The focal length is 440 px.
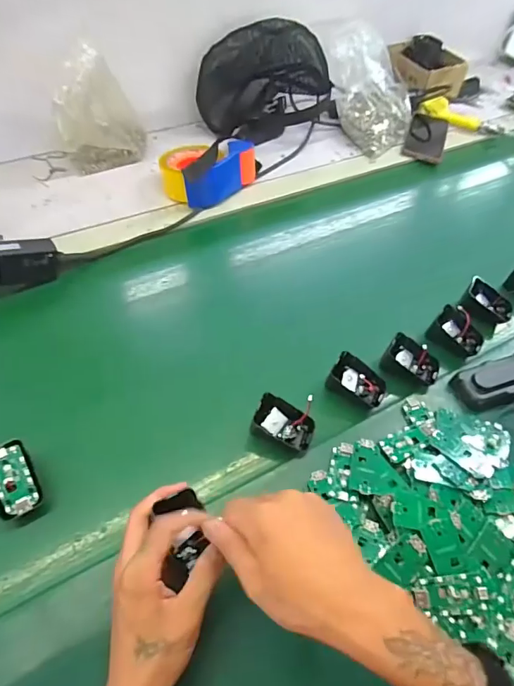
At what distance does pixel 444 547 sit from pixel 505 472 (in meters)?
0.118

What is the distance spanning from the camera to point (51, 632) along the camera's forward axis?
372 mm

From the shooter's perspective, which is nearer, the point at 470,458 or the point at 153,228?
the point at 470,458

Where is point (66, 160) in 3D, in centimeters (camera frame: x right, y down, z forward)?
(-33.9, -32.5, 77.9)

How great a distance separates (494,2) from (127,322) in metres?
1.384

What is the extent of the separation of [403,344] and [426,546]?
239mm

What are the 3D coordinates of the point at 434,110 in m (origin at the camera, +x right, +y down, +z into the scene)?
(0.387, -0.509, 0.956)

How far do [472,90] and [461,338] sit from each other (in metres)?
0.765

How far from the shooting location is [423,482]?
451mm

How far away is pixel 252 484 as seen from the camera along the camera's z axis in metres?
0.455

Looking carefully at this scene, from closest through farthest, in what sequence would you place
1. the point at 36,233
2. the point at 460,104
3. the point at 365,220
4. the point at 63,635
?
the point at 63,635 → the point at 36,233 → the point at 365,220 → the point at 460,104

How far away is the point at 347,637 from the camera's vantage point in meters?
0.266

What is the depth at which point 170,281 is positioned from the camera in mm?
621

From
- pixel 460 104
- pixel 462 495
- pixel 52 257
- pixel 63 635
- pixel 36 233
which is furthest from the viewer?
pixel 460 104

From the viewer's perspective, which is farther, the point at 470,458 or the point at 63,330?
the point at 63,330

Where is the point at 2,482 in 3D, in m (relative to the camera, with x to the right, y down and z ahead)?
(-0.240, 0.132, 0.413)

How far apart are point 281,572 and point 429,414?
29.9cm

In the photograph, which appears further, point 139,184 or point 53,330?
point 139,184

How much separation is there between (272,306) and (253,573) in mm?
461

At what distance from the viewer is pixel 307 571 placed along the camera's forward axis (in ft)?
0.931

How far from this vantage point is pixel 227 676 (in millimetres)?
369

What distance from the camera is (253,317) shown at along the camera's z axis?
2.301 feet

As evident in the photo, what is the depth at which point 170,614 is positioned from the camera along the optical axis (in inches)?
12.22
